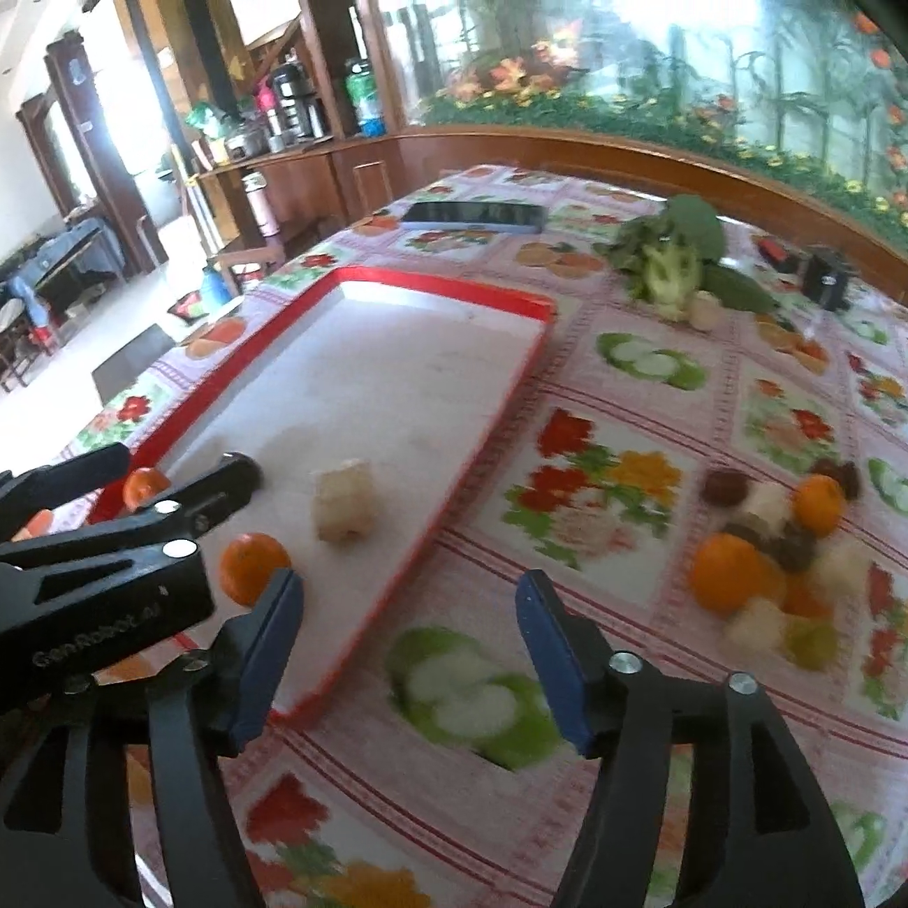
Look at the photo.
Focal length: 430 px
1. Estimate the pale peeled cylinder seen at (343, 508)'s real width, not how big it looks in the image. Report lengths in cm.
My estimate is 3.0 cm.
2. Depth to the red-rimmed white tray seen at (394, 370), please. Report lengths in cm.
About 29.1 cm from the camera.
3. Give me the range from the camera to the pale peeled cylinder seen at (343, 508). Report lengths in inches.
Roughly 7.8 in from the viewpoint.
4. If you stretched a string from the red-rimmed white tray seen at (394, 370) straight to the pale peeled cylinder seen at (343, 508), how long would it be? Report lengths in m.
Approximately 0.128 m.
